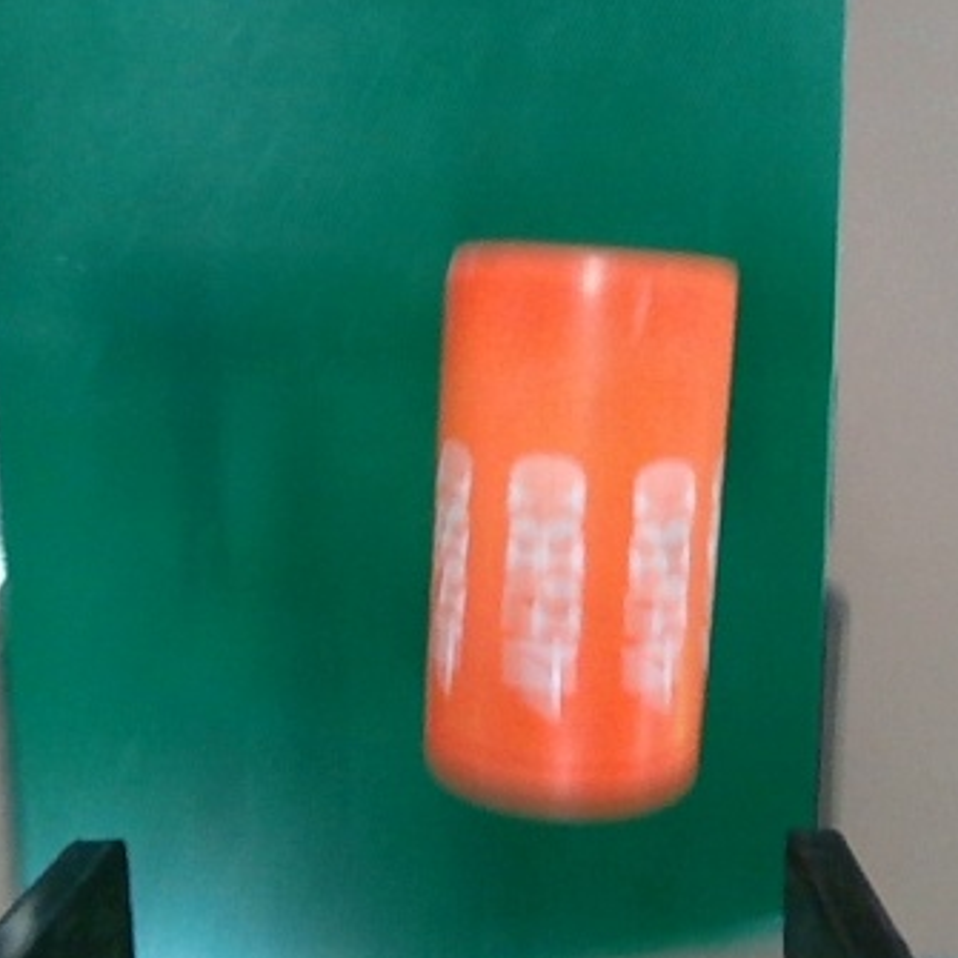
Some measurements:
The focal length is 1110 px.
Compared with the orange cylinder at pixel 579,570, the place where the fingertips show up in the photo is lower.
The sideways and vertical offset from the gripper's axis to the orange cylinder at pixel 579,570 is 0.017 m to the right and 0.043 m up.
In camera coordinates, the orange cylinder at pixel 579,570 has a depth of 0.166 m.
